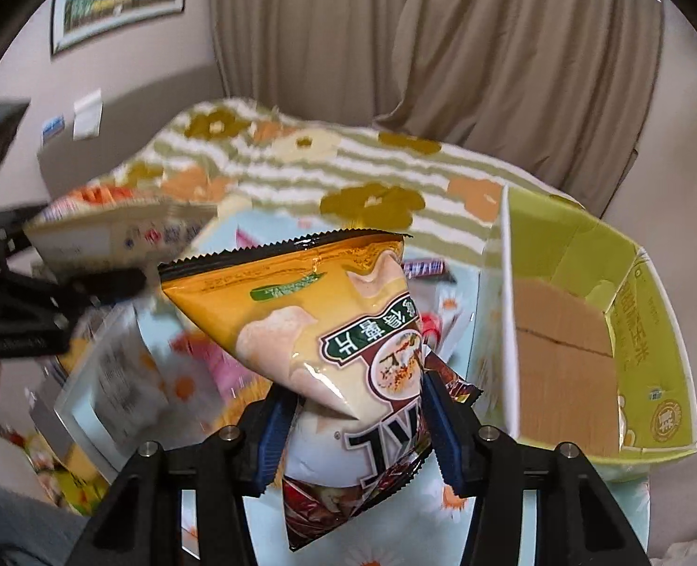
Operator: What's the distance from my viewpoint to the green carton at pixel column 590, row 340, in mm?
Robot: Roughly 285 mm from the viewpoint.
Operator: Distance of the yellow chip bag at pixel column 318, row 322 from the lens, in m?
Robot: Depth: 0.090 m.
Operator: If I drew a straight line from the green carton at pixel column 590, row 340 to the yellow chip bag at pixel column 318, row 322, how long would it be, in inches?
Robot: ~15.7 in
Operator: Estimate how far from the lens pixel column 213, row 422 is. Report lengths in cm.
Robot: It's about 22.9 cm away.
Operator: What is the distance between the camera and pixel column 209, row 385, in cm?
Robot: Around 25.7 cm.
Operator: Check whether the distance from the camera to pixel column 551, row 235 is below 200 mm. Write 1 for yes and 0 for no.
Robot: 0
